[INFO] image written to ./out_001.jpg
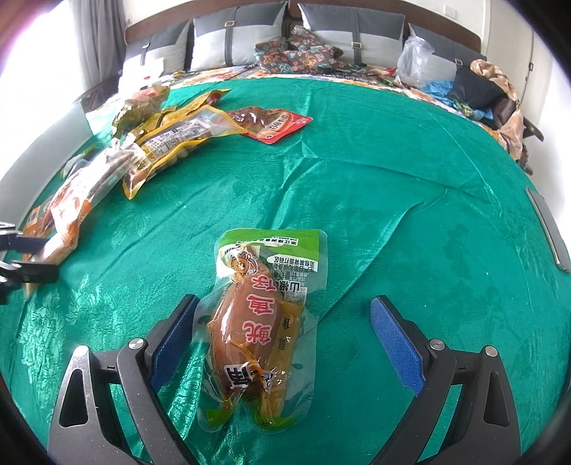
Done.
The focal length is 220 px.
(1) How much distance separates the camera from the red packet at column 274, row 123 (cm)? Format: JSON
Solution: {"estimate_cm": 23.8}
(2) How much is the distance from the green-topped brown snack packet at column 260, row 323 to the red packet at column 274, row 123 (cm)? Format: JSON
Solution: {"estimate_cm": 22.7}
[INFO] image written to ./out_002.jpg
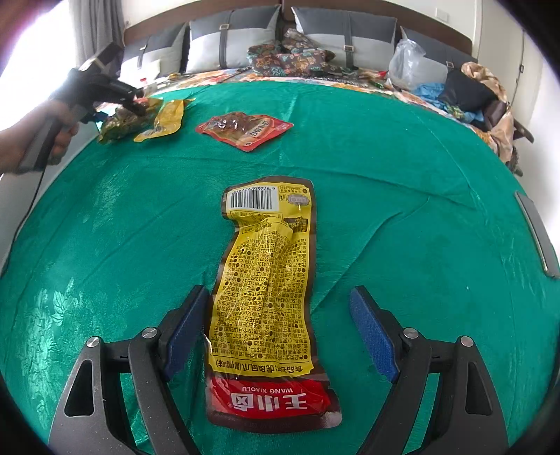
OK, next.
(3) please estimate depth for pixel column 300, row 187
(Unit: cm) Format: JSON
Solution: {"estimate_cm": 15.7}
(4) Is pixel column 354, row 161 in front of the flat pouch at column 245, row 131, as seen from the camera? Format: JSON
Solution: {"estimate": true}
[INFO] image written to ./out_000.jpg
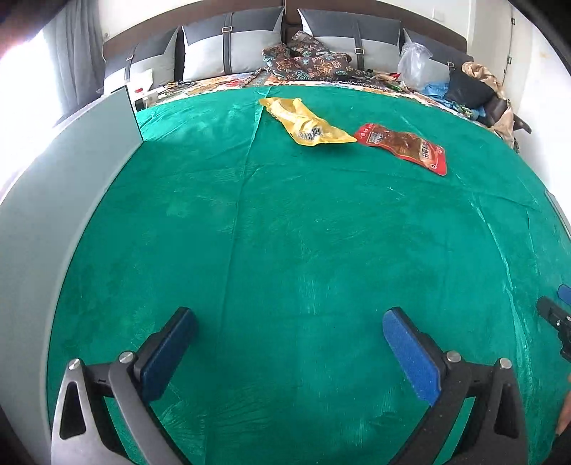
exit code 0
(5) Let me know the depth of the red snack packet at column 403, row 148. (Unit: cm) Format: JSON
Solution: {"estimate_cm": 21.6}
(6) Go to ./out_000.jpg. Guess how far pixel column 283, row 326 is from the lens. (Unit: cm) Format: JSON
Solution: {"estimate_cm": 10.8}
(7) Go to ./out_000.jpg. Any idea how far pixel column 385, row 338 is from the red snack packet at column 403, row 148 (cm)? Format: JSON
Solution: {"estimate_cm": 21.8}
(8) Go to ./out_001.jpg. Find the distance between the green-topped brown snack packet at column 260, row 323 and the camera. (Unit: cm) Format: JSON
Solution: {"estimate_cm": 8.8}
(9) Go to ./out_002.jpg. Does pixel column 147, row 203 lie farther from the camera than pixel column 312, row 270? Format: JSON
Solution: {"estimate": true}
